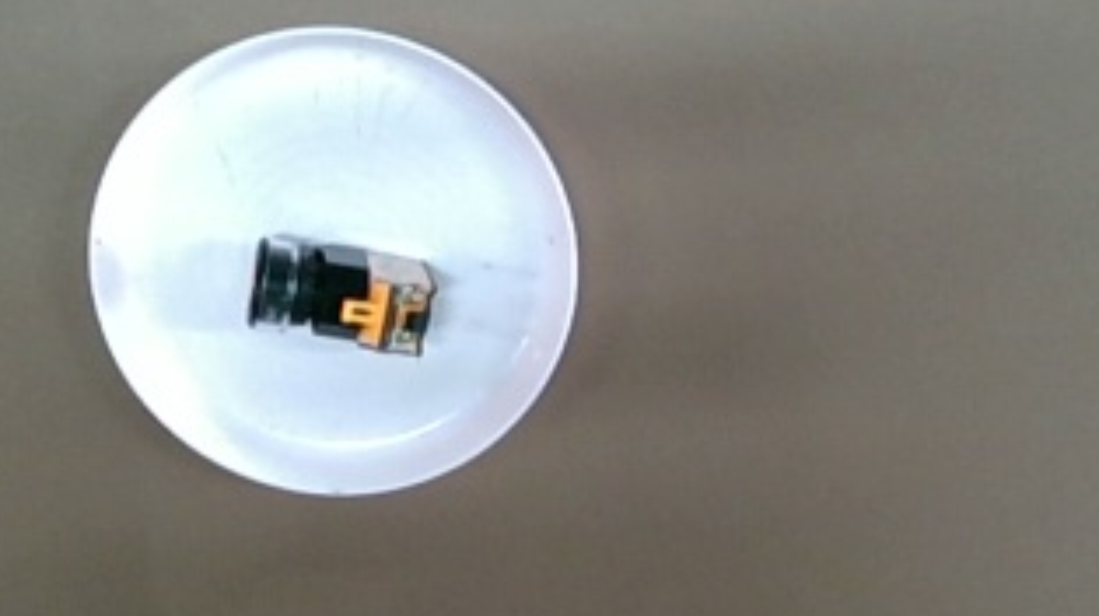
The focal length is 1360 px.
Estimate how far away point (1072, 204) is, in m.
0.540
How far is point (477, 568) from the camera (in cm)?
58.4
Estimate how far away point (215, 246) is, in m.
0.529
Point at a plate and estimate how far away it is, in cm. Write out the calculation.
Pixel: (334, 138)
Edge pixels: (92, 262), (575, 262)
Span in the image = 575 − 92 = 483 px
Real span ≈ 18.5 cm
Depth = focal length × real span / span in the image = 1360 × 18.5 / 483 = 52.1 cm
